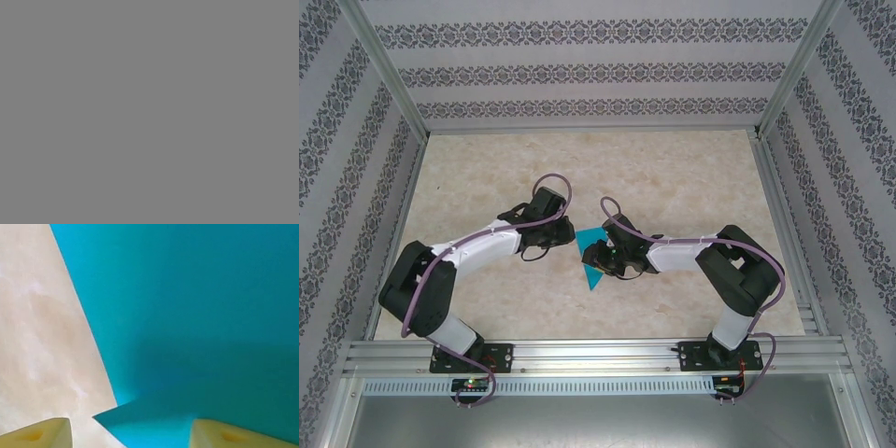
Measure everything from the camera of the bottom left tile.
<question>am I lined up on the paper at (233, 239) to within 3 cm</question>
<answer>No.</answer>
